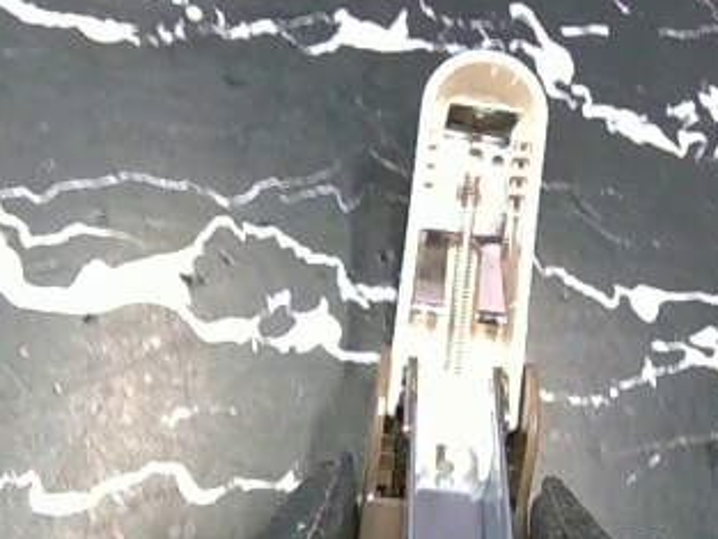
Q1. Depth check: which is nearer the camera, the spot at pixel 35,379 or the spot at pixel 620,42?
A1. spot at pixel 35,379

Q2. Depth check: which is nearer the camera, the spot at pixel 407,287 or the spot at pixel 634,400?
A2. spot at pixel 407,287

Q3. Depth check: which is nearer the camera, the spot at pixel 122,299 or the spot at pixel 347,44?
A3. spot at pixel 122,299

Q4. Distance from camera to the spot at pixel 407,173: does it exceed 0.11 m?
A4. Yes

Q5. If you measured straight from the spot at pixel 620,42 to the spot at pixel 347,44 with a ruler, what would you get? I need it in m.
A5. 0.062

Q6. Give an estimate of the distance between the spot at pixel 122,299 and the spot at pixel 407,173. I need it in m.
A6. 0.060

